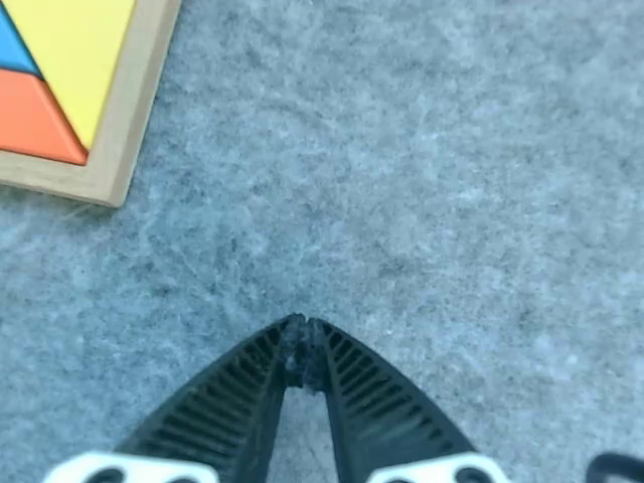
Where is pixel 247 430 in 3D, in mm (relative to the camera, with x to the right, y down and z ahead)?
(-16, 36, 86)

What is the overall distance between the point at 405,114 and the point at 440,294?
0.058 metres

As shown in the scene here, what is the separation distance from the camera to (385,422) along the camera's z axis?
0.087 m

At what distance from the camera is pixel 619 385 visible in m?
0.129

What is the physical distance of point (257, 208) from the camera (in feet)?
0.465

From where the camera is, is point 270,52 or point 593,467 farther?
point 270,52

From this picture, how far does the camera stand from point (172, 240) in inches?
5.59

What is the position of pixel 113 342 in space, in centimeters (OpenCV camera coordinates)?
(-6.7, 3.0, 13.8)

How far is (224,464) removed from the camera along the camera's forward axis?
0.079 m

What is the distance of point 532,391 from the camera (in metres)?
0.130

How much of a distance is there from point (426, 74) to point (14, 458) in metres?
0.172

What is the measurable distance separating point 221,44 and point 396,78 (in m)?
0.059

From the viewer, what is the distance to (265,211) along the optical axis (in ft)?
0.464

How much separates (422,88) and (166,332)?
0.110m

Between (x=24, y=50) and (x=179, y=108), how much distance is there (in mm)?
51

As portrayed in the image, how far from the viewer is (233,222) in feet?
0.464

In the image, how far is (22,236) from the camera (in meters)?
0.144

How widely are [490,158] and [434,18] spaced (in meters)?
0.050

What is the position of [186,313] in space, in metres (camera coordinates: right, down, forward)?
(-0.045, 0.022, 0.138)
